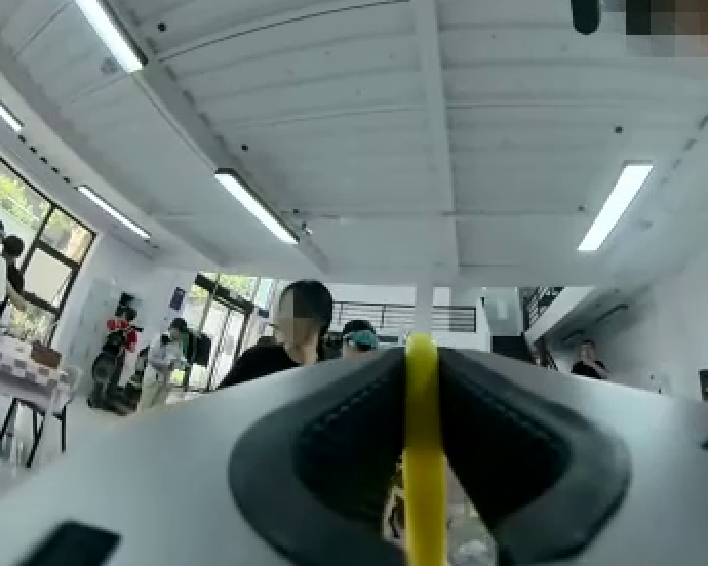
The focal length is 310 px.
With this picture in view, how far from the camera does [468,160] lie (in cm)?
211.7

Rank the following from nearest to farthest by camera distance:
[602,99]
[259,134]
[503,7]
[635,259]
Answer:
[503,7], [602,99], [259,134], [635,259]

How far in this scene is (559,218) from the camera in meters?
2.548

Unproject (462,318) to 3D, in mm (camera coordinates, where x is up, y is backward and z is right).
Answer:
(-1011, -7865, 2764)

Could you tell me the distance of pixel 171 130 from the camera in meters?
2.387

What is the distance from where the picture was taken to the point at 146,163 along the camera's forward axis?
2.947 m

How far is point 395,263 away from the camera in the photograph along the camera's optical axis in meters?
4.161

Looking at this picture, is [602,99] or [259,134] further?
[259,134]

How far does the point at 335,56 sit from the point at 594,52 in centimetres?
152.9

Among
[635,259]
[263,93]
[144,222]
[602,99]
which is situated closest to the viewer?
[602,99]

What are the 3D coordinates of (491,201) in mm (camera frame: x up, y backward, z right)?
(701, -2541, 1234)

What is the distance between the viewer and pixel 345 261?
4.374m

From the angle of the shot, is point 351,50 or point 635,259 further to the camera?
point 635,259

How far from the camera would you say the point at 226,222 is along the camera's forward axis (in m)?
3.867

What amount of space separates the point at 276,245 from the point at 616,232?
416.2 cm

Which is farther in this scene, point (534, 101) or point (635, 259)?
point (635, 259)

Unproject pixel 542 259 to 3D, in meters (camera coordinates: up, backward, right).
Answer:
(0.201, -3.406, 2.313)

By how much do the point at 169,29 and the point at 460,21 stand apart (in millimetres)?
1833

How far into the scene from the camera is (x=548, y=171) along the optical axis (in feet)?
6.618

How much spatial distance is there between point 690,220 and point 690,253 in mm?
1000

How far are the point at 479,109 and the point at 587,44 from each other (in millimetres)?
785

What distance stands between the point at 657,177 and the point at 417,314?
3.097m

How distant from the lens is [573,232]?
2.738 m
